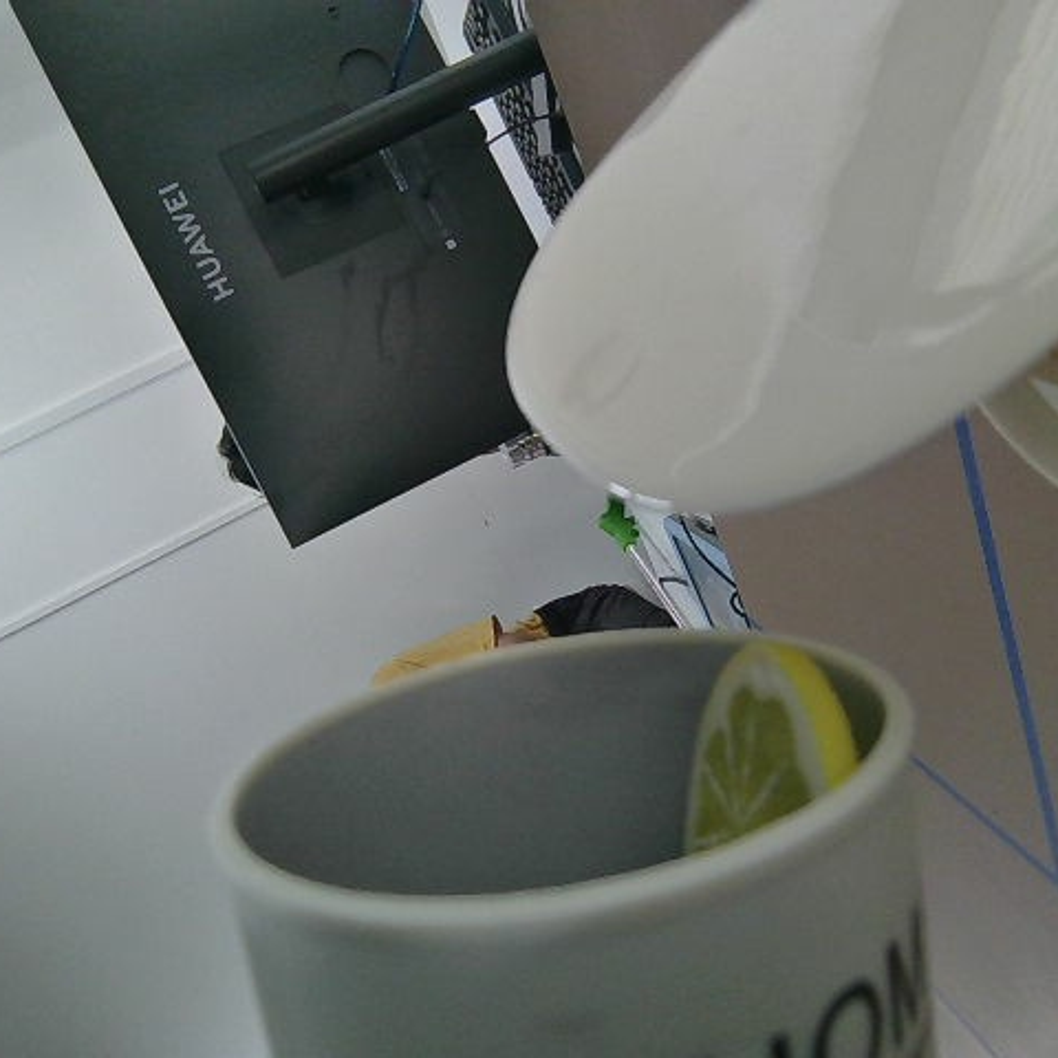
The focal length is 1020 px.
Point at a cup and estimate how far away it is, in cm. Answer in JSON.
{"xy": [461, 880], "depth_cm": 15.6}
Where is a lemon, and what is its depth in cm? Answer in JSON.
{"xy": [776, 748], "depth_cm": 13.6}
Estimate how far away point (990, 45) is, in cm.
11.9
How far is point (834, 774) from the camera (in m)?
0.126
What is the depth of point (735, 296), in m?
0.127
